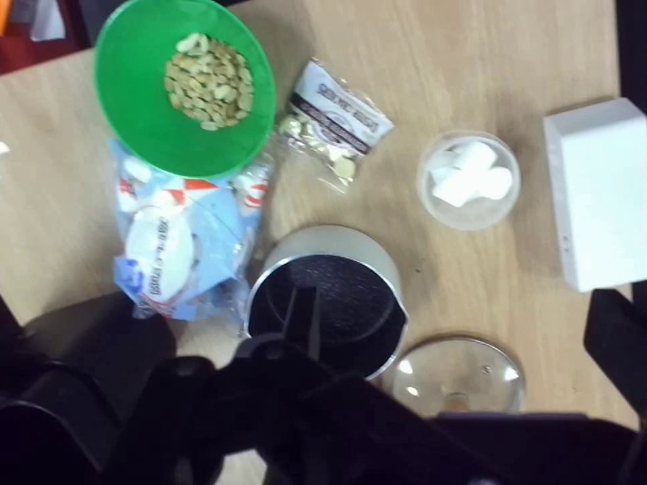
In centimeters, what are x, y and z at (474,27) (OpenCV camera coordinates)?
(14.4, -20.5, 46.1)

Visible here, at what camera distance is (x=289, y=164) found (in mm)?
537

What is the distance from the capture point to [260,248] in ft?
1.910

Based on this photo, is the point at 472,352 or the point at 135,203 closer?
the point at 135,203

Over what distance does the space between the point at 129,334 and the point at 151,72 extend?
273 mm

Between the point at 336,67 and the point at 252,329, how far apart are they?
0.288 metres

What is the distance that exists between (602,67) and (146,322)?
1.834ft

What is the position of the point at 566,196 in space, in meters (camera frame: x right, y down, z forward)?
(0.238, -0.045, 0.467)

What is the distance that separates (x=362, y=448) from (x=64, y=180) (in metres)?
0.593

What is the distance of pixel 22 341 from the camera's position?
0.539m

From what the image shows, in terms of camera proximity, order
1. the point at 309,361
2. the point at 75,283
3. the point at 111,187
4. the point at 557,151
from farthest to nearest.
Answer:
the point at 75,283, the point at 111,187, the point at 557,151, the point at 309,361

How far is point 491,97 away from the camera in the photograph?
0.486 m

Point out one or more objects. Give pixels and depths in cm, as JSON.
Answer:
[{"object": "pot", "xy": [337, 242], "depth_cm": 51.7}, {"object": "cracker packet", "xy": [337, 124], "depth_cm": 50.3}, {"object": "green bowl", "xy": [136, 87], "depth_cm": 49.4}, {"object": "blue bag", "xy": [189, 242], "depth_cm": 51.5}, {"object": "white power box", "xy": [604, 195], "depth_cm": 46.0}]

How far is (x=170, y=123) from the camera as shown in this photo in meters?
0.516

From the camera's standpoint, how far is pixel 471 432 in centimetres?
8.6

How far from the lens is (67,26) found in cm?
74.0

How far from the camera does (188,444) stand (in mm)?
88

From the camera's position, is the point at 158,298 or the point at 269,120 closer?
the point at 269,120
